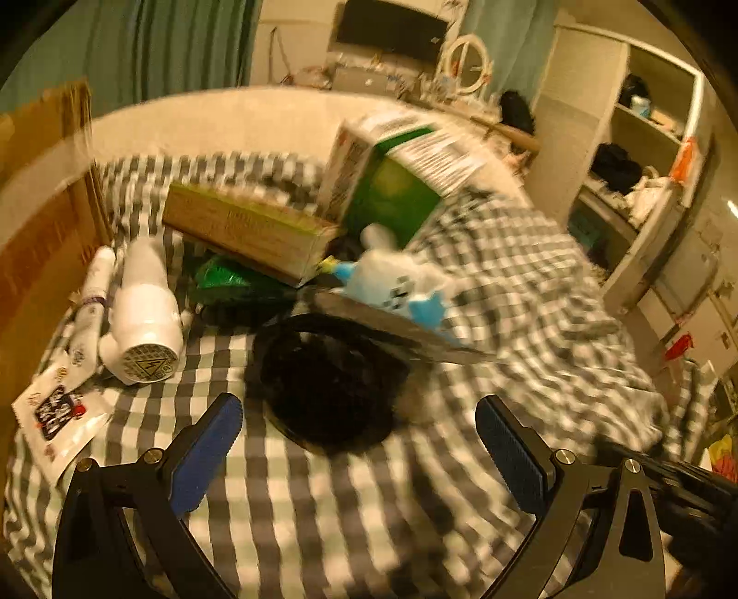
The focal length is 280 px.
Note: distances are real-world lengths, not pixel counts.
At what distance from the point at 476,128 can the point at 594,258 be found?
1344mm

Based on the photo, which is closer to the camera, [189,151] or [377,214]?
[377,214]

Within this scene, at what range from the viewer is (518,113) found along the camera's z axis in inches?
60.83

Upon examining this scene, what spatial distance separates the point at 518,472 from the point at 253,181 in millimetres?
263

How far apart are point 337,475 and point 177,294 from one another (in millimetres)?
147

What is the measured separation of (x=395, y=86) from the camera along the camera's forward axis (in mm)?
1305

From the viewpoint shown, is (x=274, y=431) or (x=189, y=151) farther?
(x=189, y=151)

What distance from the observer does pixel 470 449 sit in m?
0.130

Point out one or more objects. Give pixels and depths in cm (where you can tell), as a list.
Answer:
- checked cloth [323,507]: 9.8 cm
- flat grey board [397,332]: 10.5 cm
- white tube [95,295]
- white hair dryer [143,314]: 11.1 cm
- printed sachet [60,415]
- cardboard box [42,221]

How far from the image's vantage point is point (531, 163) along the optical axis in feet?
4.265

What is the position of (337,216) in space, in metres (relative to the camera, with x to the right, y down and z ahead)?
(-0.014, -0.068, 0.188)

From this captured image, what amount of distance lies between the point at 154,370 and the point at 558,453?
175mm

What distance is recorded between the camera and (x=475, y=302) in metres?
0.202

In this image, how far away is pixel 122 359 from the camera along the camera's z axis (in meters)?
0.100

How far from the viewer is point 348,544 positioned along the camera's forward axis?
3.35 inches

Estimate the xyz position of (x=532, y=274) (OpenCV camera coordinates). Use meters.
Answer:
(0.154, -0.036, 0.216)

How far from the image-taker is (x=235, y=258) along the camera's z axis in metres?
0.140

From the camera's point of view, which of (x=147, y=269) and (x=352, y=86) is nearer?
(x=147, y=269)
